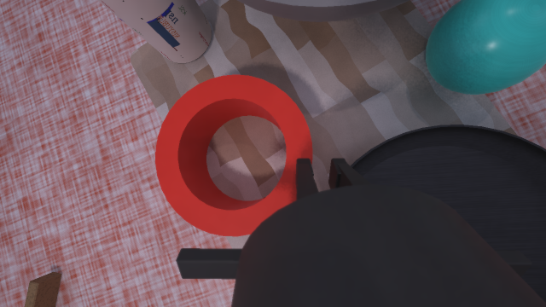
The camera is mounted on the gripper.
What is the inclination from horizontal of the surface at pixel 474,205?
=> Approx. 0 deg.
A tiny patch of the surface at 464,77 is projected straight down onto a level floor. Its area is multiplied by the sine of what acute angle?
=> Approx. 13 deg.
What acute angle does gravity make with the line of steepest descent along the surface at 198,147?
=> Approx. 0 deg.
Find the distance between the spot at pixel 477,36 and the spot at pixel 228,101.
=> Approx. 0.156 metres.
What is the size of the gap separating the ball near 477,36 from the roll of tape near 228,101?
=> Approx. 0.098 metres.
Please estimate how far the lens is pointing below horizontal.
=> Approx. 81 deg.
